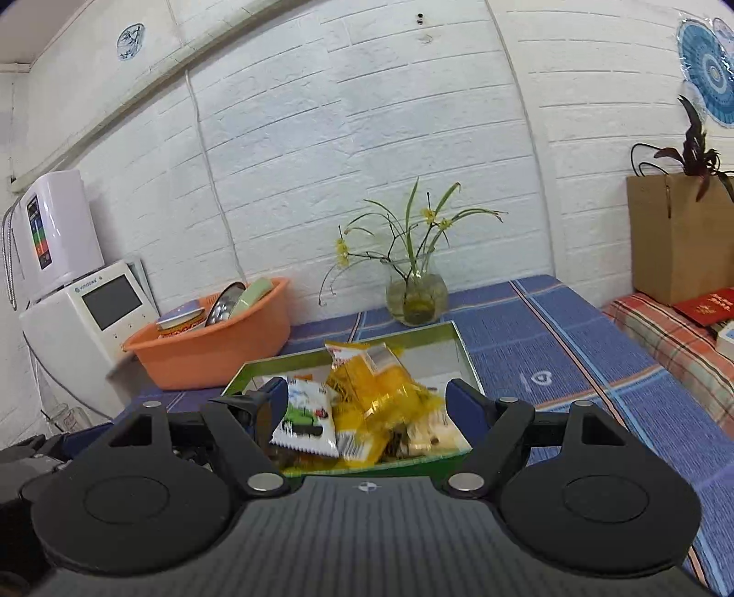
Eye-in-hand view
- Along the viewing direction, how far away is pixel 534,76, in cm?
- approx. 51.4 centimeters
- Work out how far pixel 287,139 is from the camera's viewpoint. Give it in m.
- approx. 0.624 meters
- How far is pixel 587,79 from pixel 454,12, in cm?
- approx. 30.7 centimeters
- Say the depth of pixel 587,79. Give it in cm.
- approx. 49.2 centimeters
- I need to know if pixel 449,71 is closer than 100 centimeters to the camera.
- yes
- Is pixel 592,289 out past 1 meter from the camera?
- no
